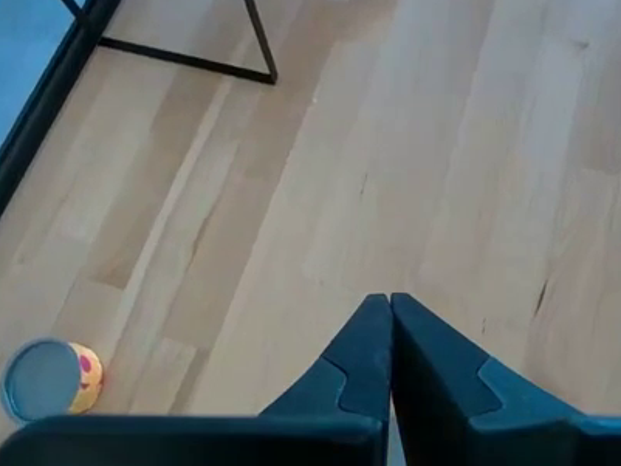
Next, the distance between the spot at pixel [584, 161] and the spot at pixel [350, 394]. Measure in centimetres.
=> 43.4
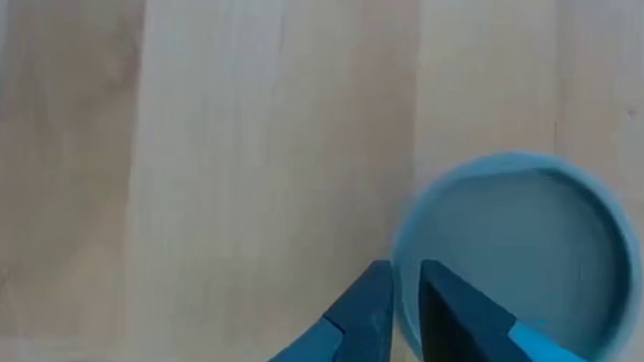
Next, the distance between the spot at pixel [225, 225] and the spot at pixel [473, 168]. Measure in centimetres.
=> 8.2
